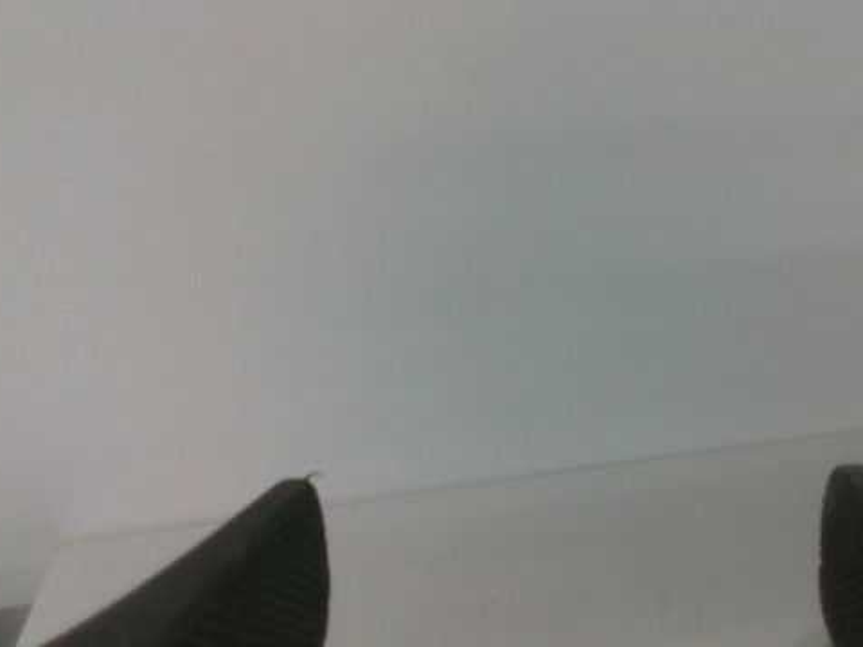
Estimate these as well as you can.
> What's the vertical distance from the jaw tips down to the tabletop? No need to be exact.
About 34 cm.
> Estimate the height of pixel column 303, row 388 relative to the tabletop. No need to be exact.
About 11 cm.
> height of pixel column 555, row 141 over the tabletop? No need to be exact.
About 27 cm.
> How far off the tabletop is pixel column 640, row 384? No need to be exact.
About 8 cm.
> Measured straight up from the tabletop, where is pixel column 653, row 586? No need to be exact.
About 0 cm.
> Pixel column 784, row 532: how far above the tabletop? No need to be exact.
About 0 cm.
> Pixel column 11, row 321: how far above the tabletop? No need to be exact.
About 18 cm.
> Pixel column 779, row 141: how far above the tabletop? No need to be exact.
About 26 cm.
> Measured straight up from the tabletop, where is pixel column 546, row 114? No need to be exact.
About 29 cm.
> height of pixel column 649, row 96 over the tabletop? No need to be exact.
About 30 cm.
